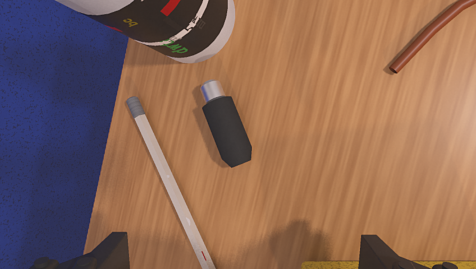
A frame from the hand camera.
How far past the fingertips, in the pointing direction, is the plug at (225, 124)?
around 5.2 cm
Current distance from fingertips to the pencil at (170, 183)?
around 8.2 cm
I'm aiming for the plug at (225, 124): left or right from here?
left
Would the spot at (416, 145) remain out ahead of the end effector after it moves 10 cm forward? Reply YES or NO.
NO
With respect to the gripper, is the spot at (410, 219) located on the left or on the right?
right
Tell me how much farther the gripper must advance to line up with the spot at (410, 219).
around 3.4 cm
